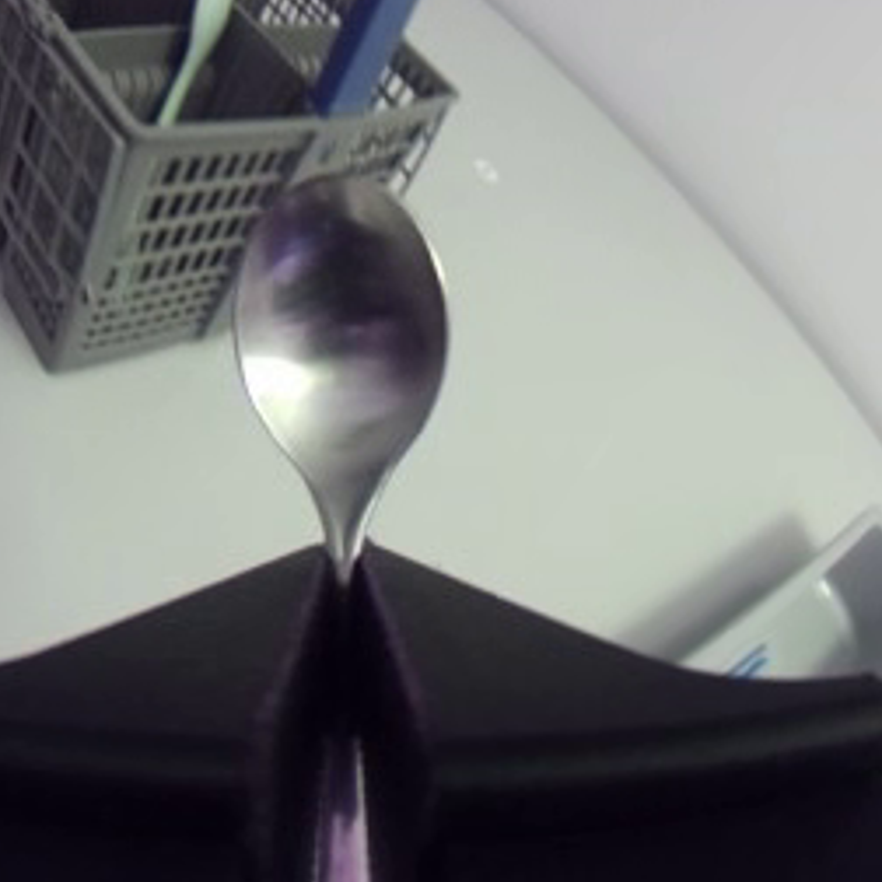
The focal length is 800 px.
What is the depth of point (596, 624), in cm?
32.5
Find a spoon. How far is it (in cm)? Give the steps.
Position in the image: (341, 299)
Endpoints: (341, 180), (341, 586)
Apparent size = 586 − 180 = 406 px
Actual size ≈ 5.1 cm
Distance = focal length × actual size ÷ apparent size = 800 × 5.1 ÷ 406 = 10.0 cm
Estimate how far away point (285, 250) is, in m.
0.10
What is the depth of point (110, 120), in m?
0.20
